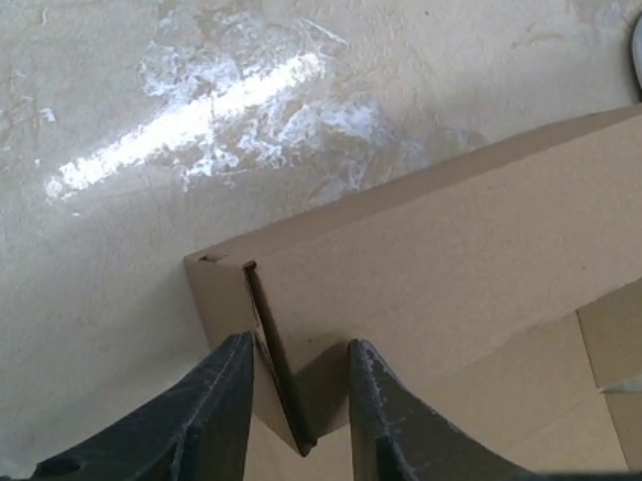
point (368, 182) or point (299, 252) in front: Point (299, 252).
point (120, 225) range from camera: 21cm.
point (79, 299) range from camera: 21cm.
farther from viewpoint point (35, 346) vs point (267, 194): Point (267, 194).
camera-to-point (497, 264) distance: 17cm.
